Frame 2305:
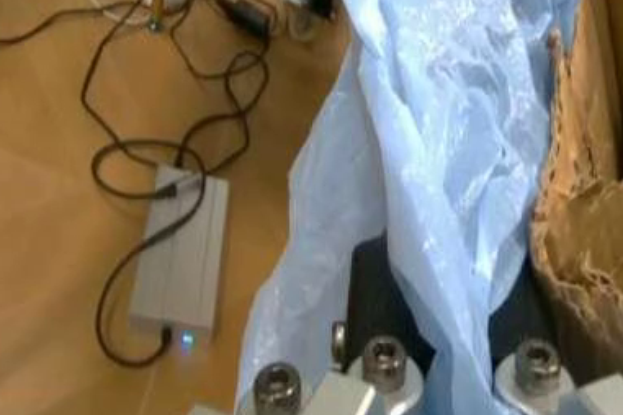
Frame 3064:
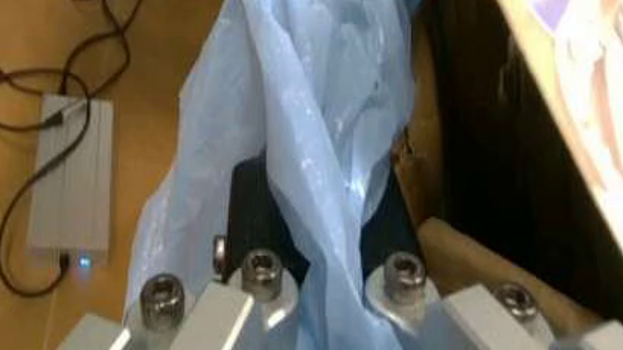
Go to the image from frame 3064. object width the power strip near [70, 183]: 12.9 cm.
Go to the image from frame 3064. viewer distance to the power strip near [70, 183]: 89.5 cm.
